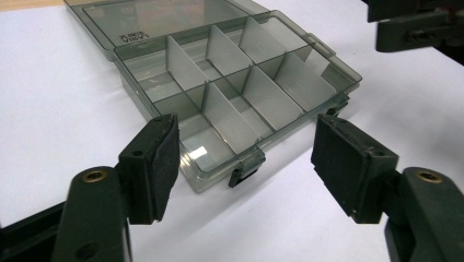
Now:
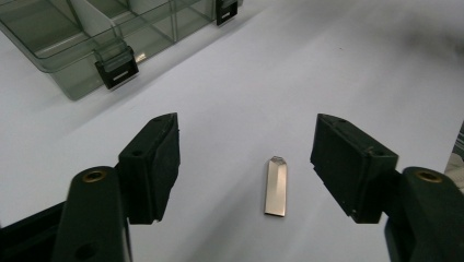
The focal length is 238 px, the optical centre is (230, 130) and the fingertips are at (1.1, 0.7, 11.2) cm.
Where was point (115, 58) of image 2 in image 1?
[252, 167]
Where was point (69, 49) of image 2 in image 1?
[225, 164]
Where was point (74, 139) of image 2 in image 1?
[200, 239]
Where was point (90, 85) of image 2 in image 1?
[216, 182]
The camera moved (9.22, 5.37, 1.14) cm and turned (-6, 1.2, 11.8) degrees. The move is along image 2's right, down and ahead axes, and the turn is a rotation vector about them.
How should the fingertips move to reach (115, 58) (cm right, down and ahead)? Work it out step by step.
Match in image 1: (252, 167)
Lens distortion: small
Without the rotation = (252, 167) rotated by (6, -1.2, -11.8) degrees = (251, 137)
Disparity in x = 251 - 115 = 136 px
Pixels from centre = 251 - 230 = 21 px
Depth = (focal length * move right - pixels from centre * move ahead) / disparity = (238 * 9.22 - 21 * 1.14) / 136 = (2194.36 - 23.94) / 136 = 2170.42 / 136 = 16.0 cm
Right of the camera = (x - centre x) * depth / focal length = (115 - 230) * 16.0 / 238 = -7.7 cm
Down from the camera = (y - centre y) * depth / focal length = (58 - 130) * 16.0 / 238 = -4.8 cm
Offset = (right, down, depth) - fingertips = (-7.7, -4.8, 16.0) - (1.1, 0.7, 11.2) = (-8.8, -5.5, 4.8) cm
Between the fingers? no
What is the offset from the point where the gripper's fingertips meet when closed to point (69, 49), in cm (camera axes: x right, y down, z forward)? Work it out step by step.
Match in image 1: (225, 164)
Lens distortion: small
Without the rotation = (225, 164) rotated by (6, -1.2, -11.8) degrees = (225, 140)
Disparity in x = 225 - 69 = 156 px
Pixels from centre = 225 - 230 = -5 px
Depth = (focal length * move right - pixels from centre * move ahead) / disparity = (238 * 9.22 - (-5) * 1.14) / 156 = (2194.36 - (-5.7)) / 156 = 2200.06 / 156 = 14.1 cm
Right of the camera: about -9.7 cm
Down from the camera: about -4.9 cm
Offset = (right, down, depth) - fingertips = (-9.7, -4.9, 14.1) - (1.1, 0.7, 11.2) = (-10.8, -5.6, 2.9) cm
Between the fingers? no
